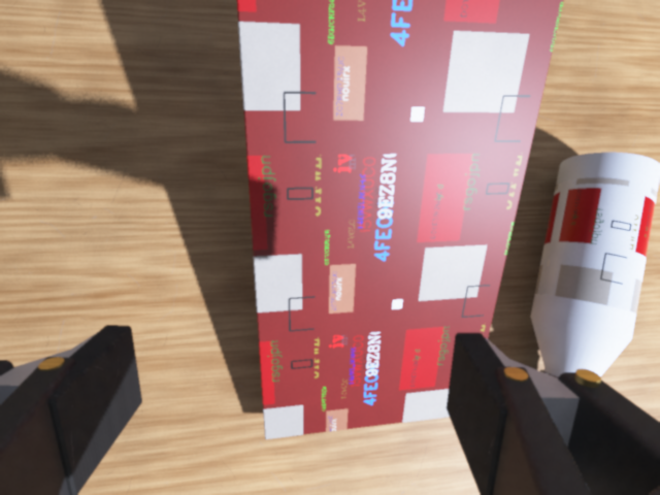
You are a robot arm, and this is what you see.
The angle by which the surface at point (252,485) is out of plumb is 90 deg.
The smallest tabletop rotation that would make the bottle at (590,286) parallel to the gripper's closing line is 78 deg.
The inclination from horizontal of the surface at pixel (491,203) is 26 deg.
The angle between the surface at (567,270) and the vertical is 26 deg.
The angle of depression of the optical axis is 81 deg.
